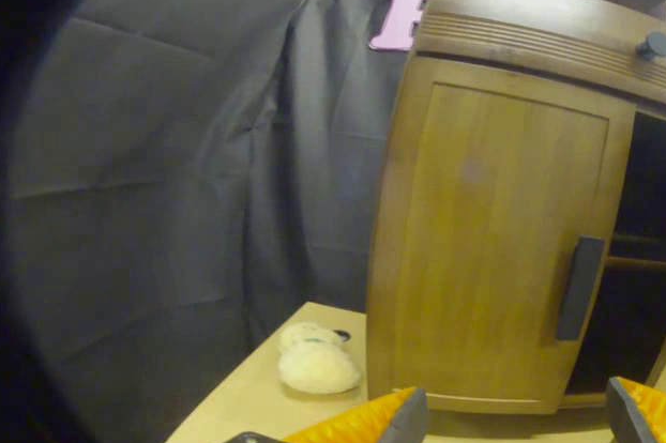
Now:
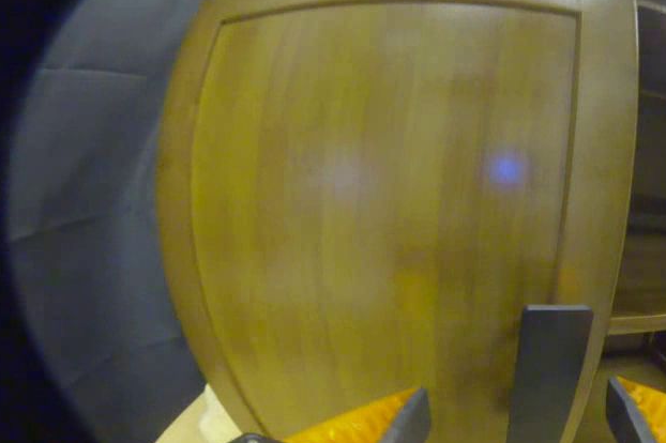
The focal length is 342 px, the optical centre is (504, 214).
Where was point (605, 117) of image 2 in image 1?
[613, 162]
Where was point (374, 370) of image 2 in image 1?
[503, 259]
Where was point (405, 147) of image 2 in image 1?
[542, 164]
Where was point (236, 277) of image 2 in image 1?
[446, 209]
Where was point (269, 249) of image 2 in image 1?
[473, 197]
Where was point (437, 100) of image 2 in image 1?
[556, 148]
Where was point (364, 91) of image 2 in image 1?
[529, 140]
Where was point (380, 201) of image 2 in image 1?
[530, 183]
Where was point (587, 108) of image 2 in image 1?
[607, 158]
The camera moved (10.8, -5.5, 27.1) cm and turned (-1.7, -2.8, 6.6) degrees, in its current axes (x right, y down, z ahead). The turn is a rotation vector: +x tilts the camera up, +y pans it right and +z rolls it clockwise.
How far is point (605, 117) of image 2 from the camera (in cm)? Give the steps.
In image 1: (613, 162)
Lens distortion: too large to triangulate
Depth by eye ≈ 16.3 cm
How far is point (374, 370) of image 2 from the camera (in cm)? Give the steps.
In image 1: (503, 259)
Lens distortion: too large to triangulate
Depth by eye ≈ 17.9 cm
